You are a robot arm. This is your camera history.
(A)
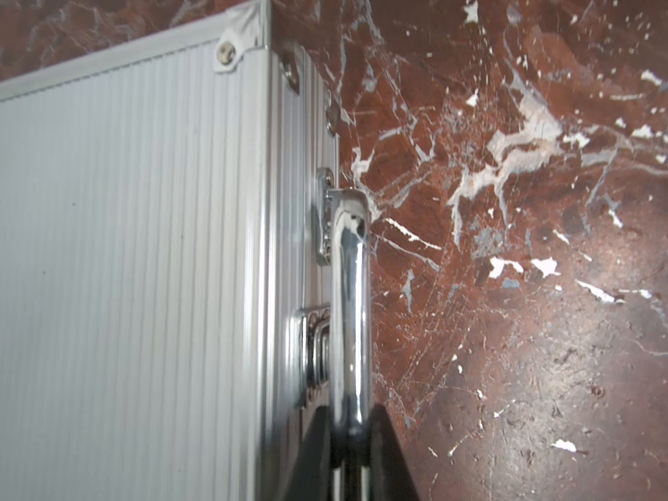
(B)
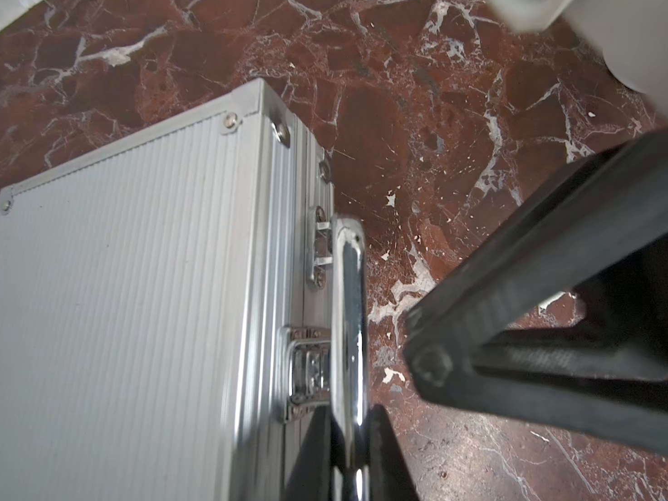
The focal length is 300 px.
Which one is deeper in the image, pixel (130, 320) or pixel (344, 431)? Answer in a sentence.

From the camera's viewpoint, the farther of pixel (344, 431) and pixel (130, 320) is pixel (130, 320).

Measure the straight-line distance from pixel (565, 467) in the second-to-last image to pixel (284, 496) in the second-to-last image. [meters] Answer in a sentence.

The real-world distance between pixel (565, 467) in the second-to-last image and pixel (284, 496) in the second-to-last image is approximately 0.159 meters.

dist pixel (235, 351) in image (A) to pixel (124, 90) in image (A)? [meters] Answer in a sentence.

The 3D distance between pixel (235, 351) in image (A) and pixel (124, 90) in image (A) comes to 0.092 meters.

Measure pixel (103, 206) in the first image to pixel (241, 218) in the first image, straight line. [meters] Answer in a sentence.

Measured point to point, pixel (103, 206) in the first image and pixel (241, 218) in the first image are 0.054 meters apart.

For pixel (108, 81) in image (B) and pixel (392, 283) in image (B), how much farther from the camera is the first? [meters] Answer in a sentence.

Taking pixel (392, 283) in image (B) as the reference, pixel (108, 81) in image (B) is farther away by 0.043 meters.

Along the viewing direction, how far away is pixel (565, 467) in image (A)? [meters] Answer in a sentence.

From the lens, pixel (565, 467) in image (A) is about 0.146 meters away.

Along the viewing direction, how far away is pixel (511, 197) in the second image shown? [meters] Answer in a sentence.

The depth of pixel (511, 197) in the second image shown is 0.280 meters.

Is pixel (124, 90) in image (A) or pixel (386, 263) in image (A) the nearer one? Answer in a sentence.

The nearer to the camera, of pixel (124, 90) in image (A) and pixel (386, 263) in image (A), is pixel (124, 90) in image (A).

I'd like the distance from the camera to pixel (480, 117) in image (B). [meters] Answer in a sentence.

The estimated depth of pixel (480, 117) in image (B) from the camera is 0.304 meters.

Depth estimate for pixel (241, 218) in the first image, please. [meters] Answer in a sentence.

Pixel (241, 218) in the first image appears at a camera distance of 0.089 meters.

